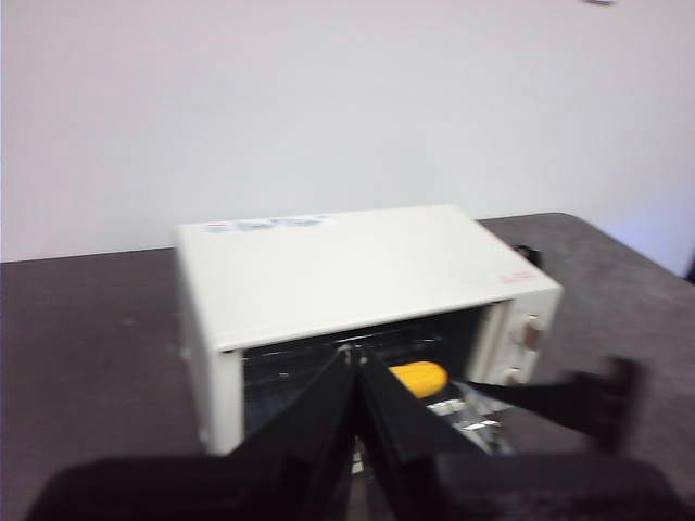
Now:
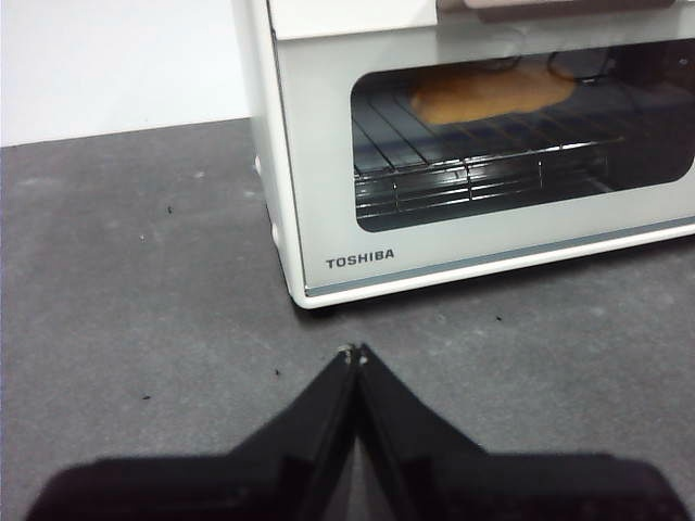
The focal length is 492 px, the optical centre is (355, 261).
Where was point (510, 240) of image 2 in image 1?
hidden
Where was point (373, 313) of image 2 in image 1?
hidden
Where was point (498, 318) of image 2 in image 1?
hidden
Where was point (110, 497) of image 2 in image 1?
on the gripper
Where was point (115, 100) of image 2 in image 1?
[52, 235]
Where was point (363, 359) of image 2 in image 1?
on the gripper
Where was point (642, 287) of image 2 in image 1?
hidden
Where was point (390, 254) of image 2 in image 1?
hidden
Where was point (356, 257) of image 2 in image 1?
hidden
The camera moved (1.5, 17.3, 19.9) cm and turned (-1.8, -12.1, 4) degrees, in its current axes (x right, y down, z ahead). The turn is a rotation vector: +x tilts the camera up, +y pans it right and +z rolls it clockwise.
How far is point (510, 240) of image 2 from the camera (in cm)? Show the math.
In image 1: hidden, so can't triangulate
Depth by eye ~ 31.6 cm
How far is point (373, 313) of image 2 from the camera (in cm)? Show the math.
In image 1: hidden, so can't triangulate
Depth by eye ~ 33.3 cm
